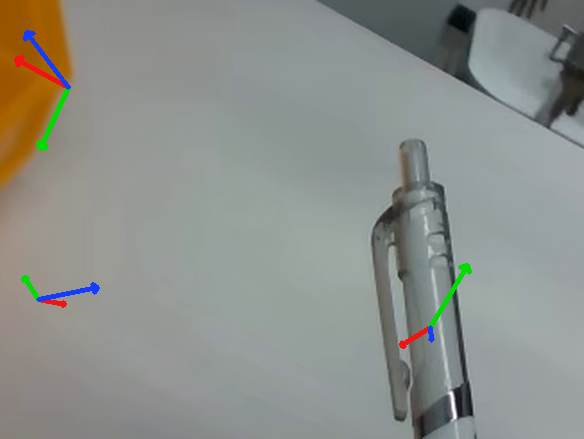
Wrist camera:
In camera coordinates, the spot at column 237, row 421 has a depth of 41 centimetres.
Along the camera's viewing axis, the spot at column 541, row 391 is 51 centimetres out.
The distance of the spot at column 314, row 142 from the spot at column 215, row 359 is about 19 centimetres.
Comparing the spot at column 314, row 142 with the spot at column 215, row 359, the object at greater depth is the spot at column 314, row 142.
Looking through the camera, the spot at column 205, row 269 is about 47 centimetres away.
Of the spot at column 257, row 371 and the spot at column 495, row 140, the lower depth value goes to the spot at column 257, row 371.
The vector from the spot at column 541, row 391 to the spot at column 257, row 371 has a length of 15 centimetres.
